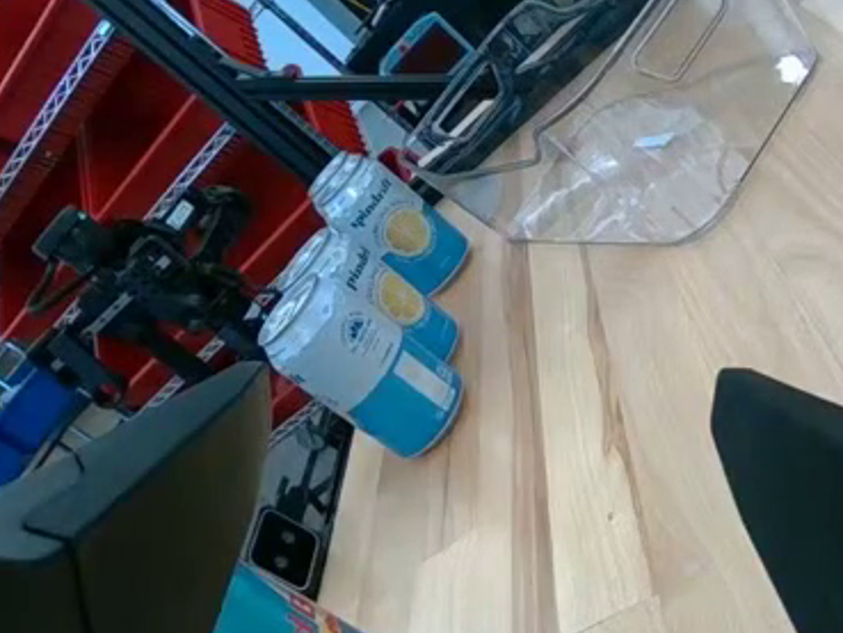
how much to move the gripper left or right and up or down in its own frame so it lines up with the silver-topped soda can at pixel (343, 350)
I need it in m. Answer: 0.06 m to the left; 0.14 m down
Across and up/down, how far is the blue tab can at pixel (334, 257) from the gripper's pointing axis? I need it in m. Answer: 0.07 m to the left; 0.11 m down
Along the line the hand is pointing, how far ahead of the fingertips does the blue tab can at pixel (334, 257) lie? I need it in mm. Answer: 360 mm
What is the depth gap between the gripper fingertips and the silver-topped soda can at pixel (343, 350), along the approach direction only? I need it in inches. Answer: 11 in
